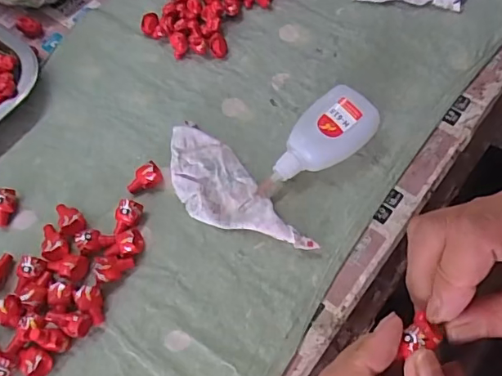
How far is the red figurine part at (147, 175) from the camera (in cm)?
34.8
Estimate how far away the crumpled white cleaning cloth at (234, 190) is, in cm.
33.9
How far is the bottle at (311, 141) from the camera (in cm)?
34.4
